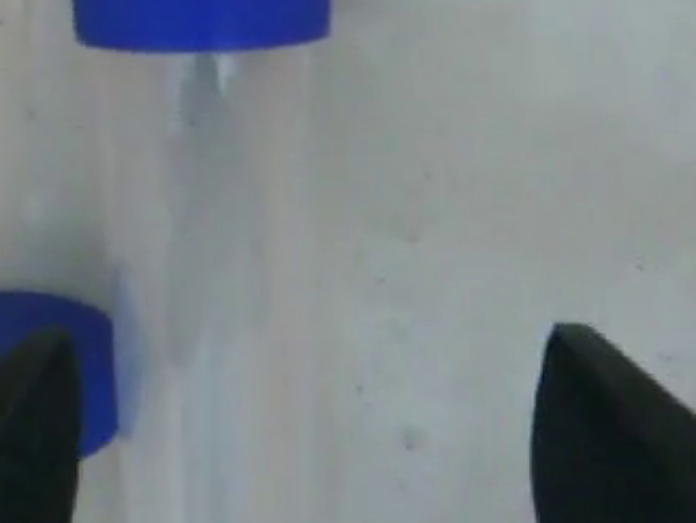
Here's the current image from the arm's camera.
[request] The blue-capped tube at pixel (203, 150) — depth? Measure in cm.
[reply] 16.0 cm.
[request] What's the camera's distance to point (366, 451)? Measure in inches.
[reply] 6.8 in.
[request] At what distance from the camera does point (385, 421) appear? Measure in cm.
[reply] 17.2 cm.
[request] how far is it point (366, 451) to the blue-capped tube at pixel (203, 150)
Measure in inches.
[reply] 2.2 in.
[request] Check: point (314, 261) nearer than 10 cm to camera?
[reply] No.
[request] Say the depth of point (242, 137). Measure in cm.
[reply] 15.9 cm.
